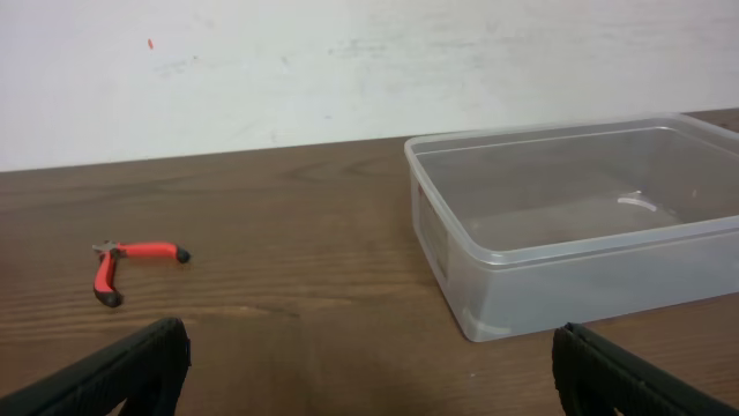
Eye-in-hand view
### Quick one: depth of the surface at [591, 205]?
a: 43.8 cm
b: 72.0 cm
a: 43.8 cm

### What distance is the surface at [599, 96] from the camera at?
a: 171.5 cm
b: 284.4 cm
c: 62.4 cm
d: 103.5 cm
c: 62.4 cm

### How far from the camera would you say the surface at [550, 35] is?
a: 14.1 cm
b: 22.2 cm
c: 55.4 cm
d: 35.1 cm
c: 55.4 cm

### Could you tell me how far apart the surface at [708, 64] and the surface at [217, 119] really are?
a: 139.9 cm
b: 80.4 cm
b: 80.4 cm

### What is the true 3D distance from the surface at [599, 96] to the surface at [45, 91]?
a: 148.6 cm
b: 83.9 cm
c: 47.3 cm
b: 83.9 cm

### Please give distance of the surface at [550, 35] from the surface at [427, 104].
a: 14.0 cm
b: 20.4 cm
c: 9.6 cm
b: 20.4 cm

### What's the camera depth reading for the surface at [708, 64]?
a: 34.4 cm
b: 19.0 cm
c: 10.5 cm
d: 62.2 cm
d: 62.2 cm

### Is the surface at [45, 91] at less than 100 cm from the camera?
a: Yes
b: No
a: Yes

